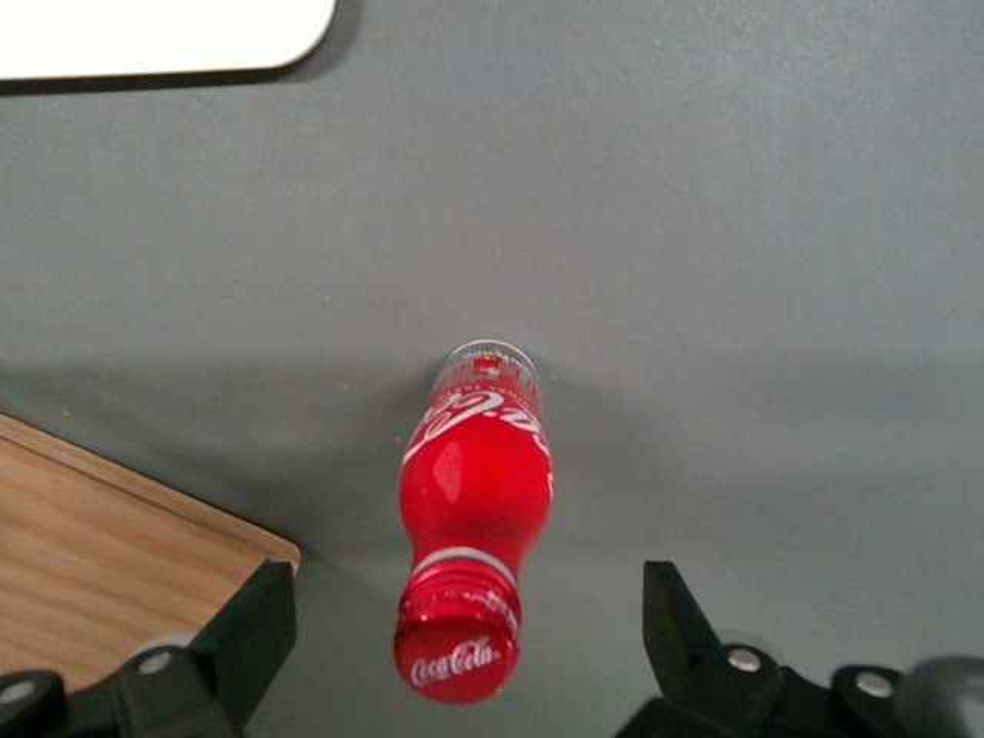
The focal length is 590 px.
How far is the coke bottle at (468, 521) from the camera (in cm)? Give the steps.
Physical size ≈ 4.3 cm
Edges: (402, 520), (545, 524)
Size in the image = √((545 − 402)² + (524 − 520)²) = 143 px
Depth = focal length × physical size / size in the image = 590 × 4.3 / 143 = 17.7 cm
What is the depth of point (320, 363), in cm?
30.2
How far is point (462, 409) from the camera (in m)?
0.20
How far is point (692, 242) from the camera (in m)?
0.29
